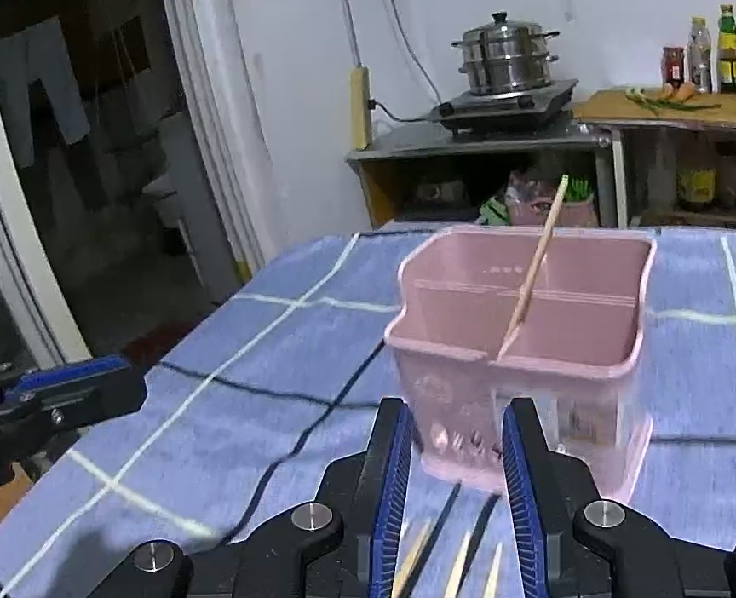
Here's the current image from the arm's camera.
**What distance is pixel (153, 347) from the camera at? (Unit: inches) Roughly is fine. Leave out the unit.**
88

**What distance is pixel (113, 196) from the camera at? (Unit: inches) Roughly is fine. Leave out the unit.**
131

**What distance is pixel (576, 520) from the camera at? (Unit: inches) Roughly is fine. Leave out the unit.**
3

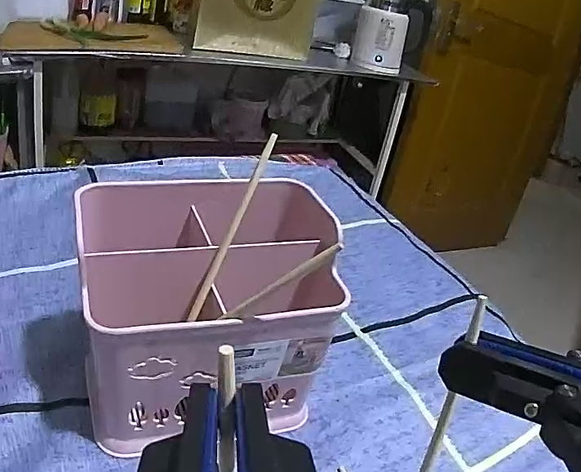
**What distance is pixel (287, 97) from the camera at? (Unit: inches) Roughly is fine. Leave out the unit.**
62

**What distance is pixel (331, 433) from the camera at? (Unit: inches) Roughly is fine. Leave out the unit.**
13

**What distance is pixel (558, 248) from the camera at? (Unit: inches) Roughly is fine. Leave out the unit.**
94

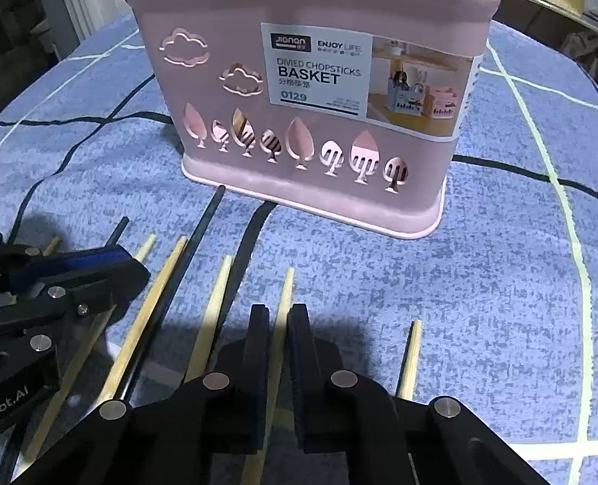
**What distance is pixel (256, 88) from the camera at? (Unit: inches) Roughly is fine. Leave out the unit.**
5

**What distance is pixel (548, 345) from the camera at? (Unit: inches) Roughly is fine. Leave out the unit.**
4

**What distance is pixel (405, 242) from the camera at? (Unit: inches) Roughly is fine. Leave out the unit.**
6

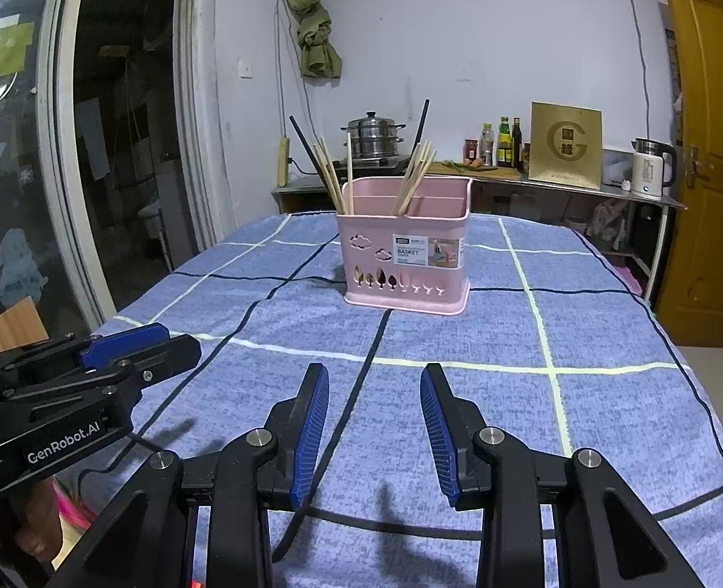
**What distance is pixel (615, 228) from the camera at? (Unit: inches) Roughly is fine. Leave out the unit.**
48

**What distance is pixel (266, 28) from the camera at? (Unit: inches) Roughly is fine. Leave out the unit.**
45

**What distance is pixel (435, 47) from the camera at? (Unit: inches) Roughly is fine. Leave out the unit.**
52

